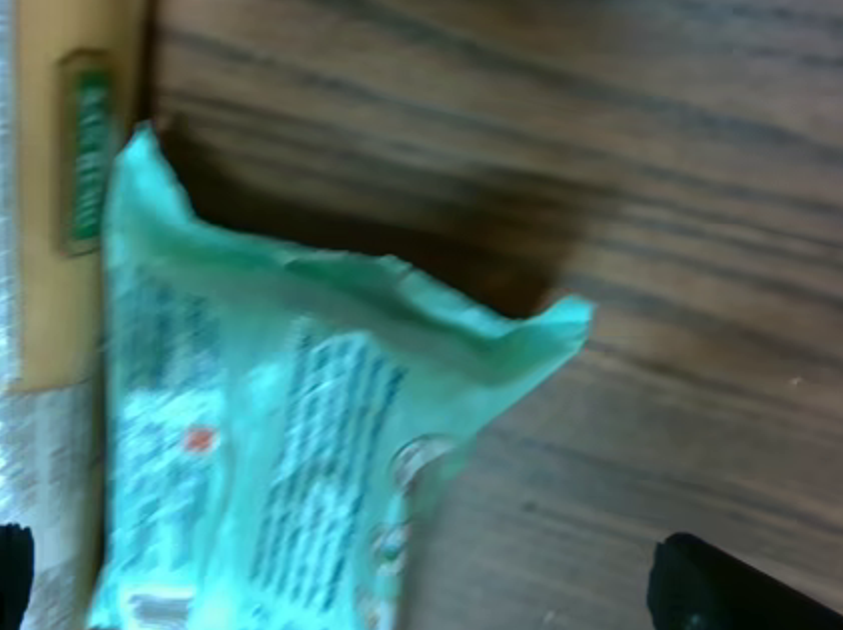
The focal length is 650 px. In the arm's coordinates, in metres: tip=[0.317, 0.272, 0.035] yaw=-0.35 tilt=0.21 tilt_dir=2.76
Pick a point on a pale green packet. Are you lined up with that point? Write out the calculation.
Pale green packet: at (315, 375)
Where the gripper would land: (361, 499)
Gap right in the picture ≈ -0.008 m
Gap up in the picture ≈ 0.021 m
Picture right, in the arm's axes = (cos(yaw), sin(yaw)) = (cos(-0.35), sin(-0.35)) = (0.939, -0.343)
Picture up, in the arm's axes = (-sin(yaw), cos(yaw)) = (0.343, 0.939)
Move = gap right × picture right + gap up × picture up = -0.008 × (0.939, -0.343) + 0.021 × (0.343, 0.939) = (0.000, 0.022) m
Goal = tip + move = (0.317, 0.272) + (0.000, 0.022) = (0.317, 0.294) m
Length of the move = √(0.000² + 0.022²) = 0.022 m
Lined up (within 0.02 m)? 0.022 ≥ 0.02, so no
